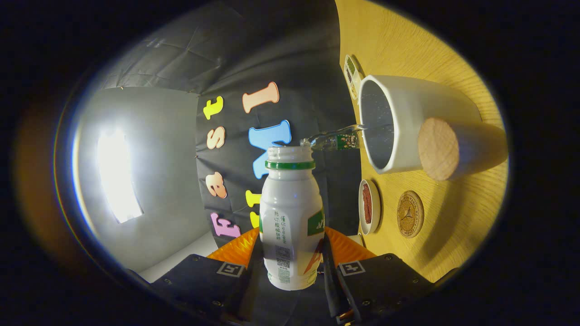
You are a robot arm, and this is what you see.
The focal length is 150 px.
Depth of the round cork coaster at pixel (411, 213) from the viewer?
About 0.168 metres
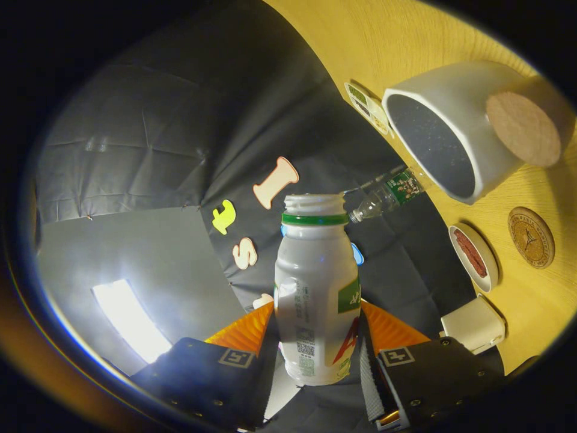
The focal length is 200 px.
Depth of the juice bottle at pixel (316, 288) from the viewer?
About 0.088 metres
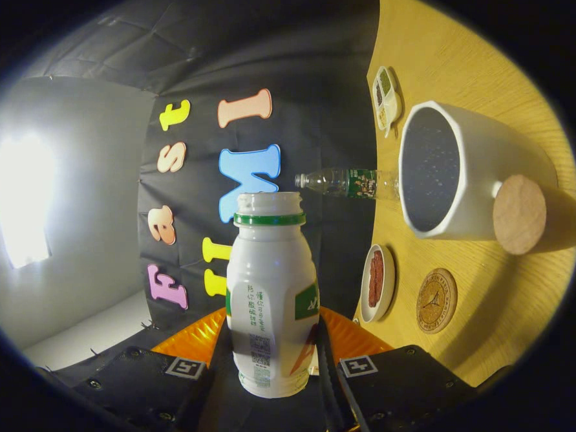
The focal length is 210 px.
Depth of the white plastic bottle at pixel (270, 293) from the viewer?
About 0.088 metres
